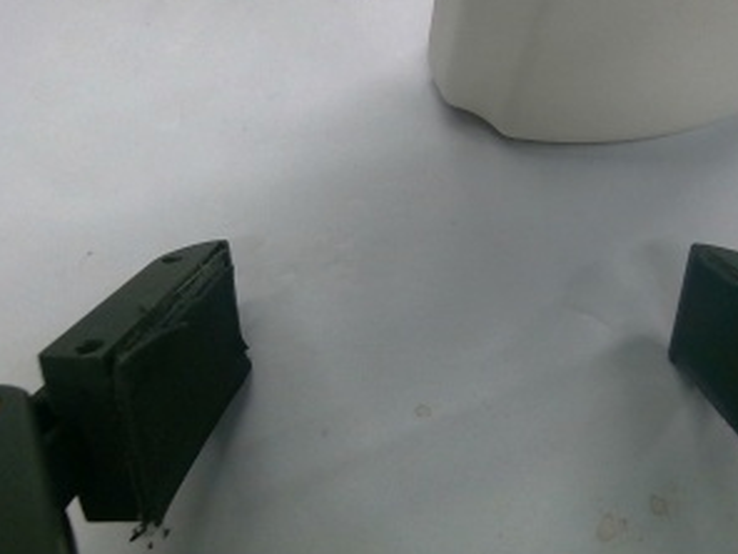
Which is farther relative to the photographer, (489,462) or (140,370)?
(489,462)

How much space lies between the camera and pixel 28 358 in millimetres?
109

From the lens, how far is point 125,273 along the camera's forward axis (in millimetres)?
115

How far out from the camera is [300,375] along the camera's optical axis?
4.08 inches

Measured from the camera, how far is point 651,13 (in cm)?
8.9

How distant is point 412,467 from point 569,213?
6.3 cm

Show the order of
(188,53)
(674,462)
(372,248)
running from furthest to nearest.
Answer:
(188,53)
(372,248)
(674,462)

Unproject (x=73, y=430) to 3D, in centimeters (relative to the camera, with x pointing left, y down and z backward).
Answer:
(3.3, 1.8, -6.5)

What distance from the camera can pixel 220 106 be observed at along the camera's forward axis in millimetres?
134

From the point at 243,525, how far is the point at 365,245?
0.057m

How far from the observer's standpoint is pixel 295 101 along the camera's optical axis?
13.3 centimetres

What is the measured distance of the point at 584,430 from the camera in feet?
0.312

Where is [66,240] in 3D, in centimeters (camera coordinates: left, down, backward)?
(6.3, -0.8, -12.0)

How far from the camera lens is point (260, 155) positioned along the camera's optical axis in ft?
0.415

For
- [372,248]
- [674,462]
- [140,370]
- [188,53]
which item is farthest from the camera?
[188,53]

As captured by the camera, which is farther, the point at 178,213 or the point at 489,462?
the point at 178,213

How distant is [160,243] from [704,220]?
11.7cm

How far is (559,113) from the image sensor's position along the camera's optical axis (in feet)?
0.370

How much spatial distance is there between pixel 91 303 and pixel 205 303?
0.145ft

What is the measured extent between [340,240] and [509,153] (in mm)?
44

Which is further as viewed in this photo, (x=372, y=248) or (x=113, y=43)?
(x=113, y=43)

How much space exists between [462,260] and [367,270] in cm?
2.0

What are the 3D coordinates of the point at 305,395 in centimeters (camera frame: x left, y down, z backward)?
(1.2, 2.2, -10.2)
